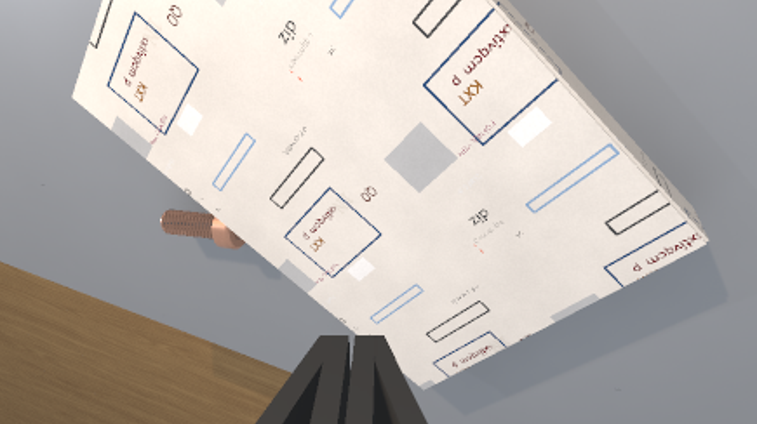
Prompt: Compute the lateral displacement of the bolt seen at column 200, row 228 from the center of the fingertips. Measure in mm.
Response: Approximately 77 millimetres to the left.

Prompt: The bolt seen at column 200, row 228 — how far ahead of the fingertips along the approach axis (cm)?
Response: Approximately 13 centimetres.

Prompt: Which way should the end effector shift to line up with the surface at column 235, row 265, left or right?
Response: Going by the photo, left.

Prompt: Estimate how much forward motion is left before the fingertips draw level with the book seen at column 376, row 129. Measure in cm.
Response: 9 centimetres forward.

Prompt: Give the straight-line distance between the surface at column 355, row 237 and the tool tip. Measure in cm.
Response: It's 10 centimetres.

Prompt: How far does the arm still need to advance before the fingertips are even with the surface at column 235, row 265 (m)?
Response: Approx. 0.15 metres.

